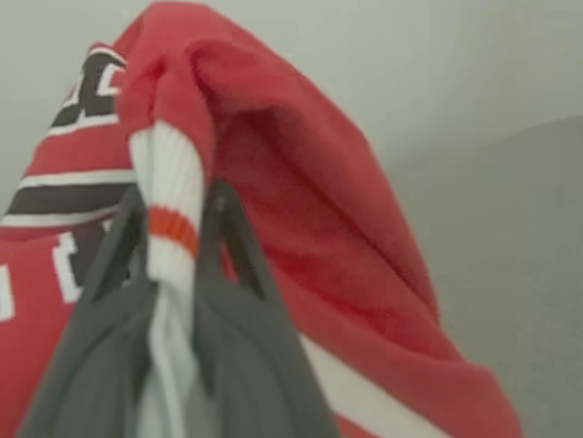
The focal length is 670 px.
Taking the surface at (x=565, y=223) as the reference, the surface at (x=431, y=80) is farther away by 153 mm.
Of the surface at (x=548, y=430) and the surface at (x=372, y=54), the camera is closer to the surface at (x=548, y=430).
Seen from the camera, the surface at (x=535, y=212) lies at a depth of 514 mm.
